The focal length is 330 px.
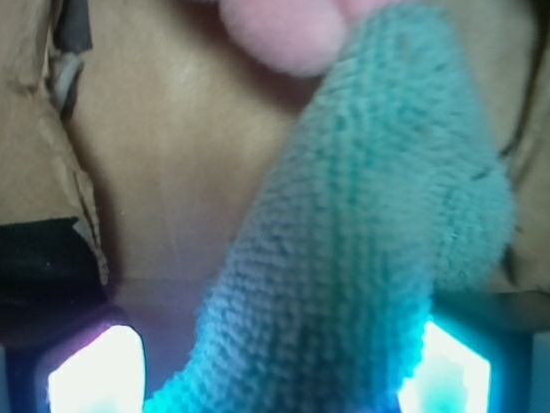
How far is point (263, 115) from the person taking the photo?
7.1 centimetres

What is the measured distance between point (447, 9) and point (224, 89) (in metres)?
0.053

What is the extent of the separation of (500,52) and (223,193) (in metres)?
0.071

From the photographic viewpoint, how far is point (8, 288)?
6.6 cm

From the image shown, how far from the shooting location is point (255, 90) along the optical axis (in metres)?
0.070

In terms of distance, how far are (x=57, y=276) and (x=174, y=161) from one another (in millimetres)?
35

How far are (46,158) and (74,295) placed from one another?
30mm

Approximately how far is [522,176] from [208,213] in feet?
0.242

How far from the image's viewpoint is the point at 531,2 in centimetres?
7.3

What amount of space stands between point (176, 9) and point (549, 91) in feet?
0.280

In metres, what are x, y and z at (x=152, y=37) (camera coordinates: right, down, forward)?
(-0.025, -0.035, 0.066)

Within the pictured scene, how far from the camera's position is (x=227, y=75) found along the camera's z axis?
0.069m

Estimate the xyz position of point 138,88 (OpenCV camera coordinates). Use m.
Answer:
(-0.029, -0.025, 0.067)

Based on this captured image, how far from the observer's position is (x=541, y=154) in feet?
0.251

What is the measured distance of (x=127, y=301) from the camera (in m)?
0.075

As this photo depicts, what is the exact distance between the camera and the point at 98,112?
0.220 feet

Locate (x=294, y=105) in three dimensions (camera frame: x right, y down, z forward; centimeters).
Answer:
(0.4, -2.2, 7.1)

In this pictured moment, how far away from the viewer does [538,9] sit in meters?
0.073
